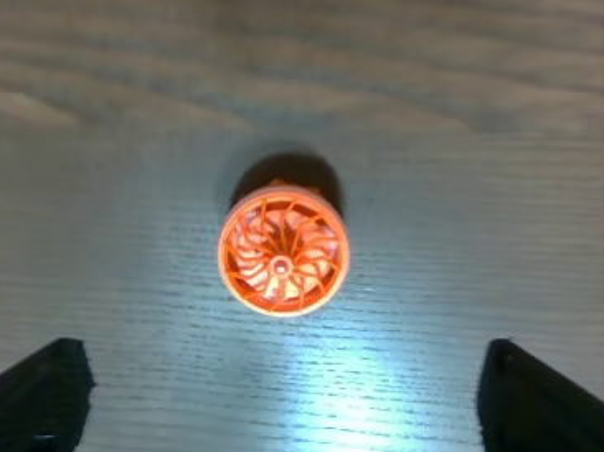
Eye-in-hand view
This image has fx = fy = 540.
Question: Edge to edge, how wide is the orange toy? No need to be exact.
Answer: 0.05 m

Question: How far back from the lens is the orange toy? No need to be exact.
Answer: 0.20 m

